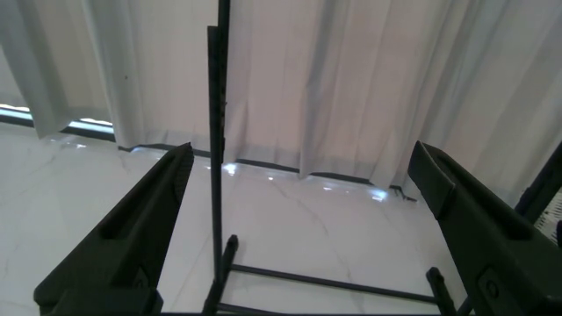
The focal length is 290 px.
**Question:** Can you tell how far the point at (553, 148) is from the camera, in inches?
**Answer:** It's 47.9 in away.

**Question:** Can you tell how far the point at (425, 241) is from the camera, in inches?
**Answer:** It's 45.6 in away.

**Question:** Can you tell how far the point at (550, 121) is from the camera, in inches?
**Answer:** It's 46.7 in away.

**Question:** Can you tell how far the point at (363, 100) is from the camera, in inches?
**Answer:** It's 51.9 in away.

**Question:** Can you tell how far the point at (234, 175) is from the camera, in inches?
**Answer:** It's 55.9 in away.

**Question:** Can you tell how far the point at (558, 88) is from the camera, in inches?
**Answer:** It's 44.7 in away.

